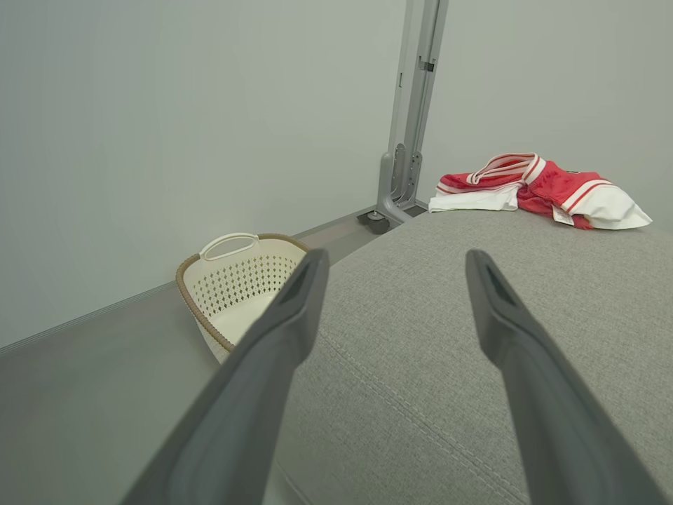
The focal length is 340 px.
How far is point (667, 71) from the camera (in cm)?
59.3
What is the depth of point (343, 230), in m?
0.901
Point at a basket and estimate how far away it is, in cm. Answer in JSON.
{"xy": [233, 281], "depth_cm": 60.6}
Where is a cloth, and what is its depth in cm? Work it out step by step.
Position in the image: (572, 197)
Endpoints: (441, 177), (631, 199)
Span in pixels = sqrt((631 - 441)^2 + (199 - 177)^2) = 191 px
Physical span ≈ 24.9 cm
Distance = focal length * physical span / span in pixels = 340 * 24.9 / 191 = 44.3 cm
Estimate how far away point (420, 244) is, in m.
0.357
